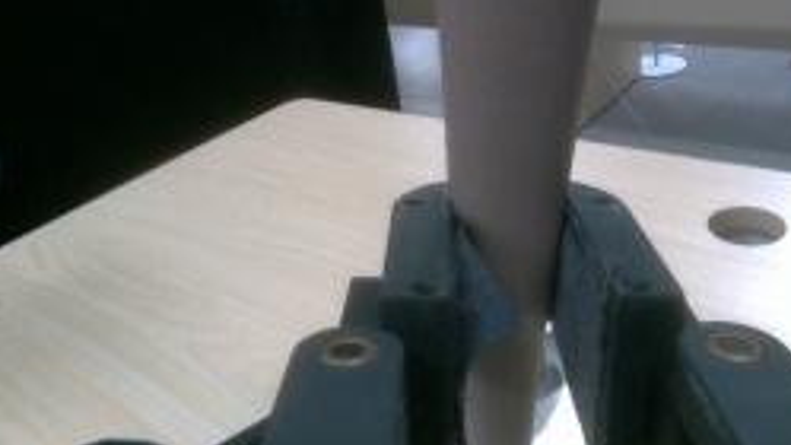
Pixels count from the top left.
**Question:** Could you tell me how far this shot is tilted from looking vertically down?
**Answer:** 59°

